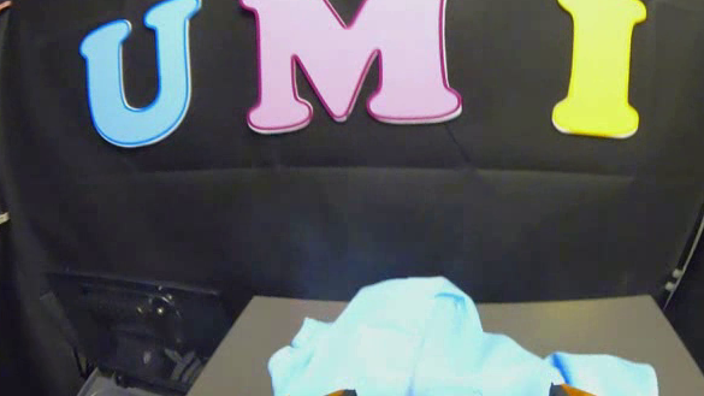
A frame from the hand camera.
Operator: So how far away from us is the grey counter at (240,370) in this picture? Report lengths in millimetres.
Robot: approximately 268 millimetres
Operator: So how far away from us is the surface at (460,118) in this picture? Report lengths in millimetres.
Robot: approximately 580 millimetres
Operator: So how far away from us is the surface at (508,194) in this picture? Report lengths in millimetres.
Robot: approximately 603 millimetres
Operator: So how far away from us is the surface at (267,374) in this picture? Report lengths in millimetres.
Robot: approximately 261 millimetres
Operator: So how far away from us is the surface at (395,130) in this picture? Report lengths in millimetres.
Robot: approximately 606 millimetres
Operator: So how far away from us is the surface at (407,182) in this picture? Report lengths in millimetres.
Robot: approximately 631 millimetres
